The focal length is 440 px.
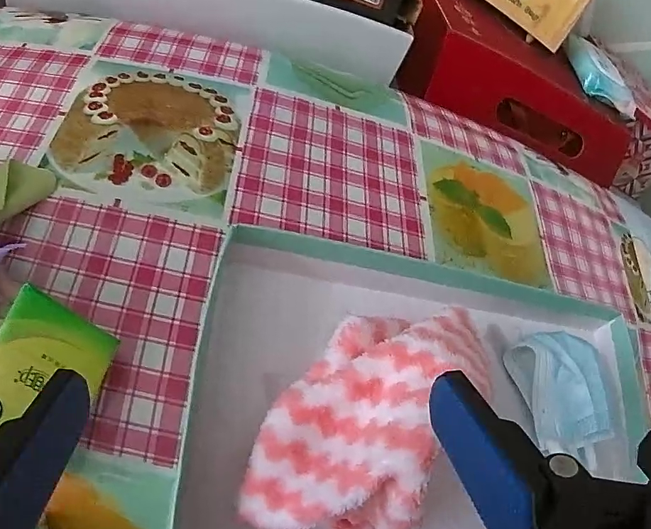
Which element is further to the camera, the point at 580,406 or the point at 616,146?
the point at 616,146

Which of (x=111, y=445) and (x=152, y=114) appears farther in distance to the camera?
(x=152, y=114)

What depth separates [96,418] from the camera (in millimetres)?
159

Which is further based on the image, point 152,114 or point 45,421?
point 152,114

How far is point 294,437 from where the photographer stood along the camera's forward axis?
15.5 centimetres

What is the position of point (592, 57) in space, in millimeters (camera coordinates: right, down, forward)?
(378, -272, 466)

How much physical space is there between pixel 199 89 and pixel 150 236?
121mm

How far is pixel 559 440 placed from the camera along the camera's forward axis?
0.209 meters

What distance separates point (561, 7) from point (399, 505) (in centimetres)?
55.7

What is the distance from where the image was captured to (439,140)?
332 millimetres

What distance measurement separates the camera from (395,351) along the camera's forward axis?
0.558 ft

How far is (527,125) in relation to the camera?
0.460m

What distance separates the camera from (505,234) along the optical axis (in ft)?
1.012

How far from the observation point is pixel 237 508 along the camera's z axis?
15.9 centimetres

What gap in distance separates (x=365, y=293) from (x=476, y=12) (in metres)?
0.434

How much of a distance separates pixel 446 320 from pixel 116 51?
0.925 ft

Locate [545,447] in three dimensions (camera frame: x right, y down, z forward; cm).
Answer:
(12.7, 10.1, 20.7)
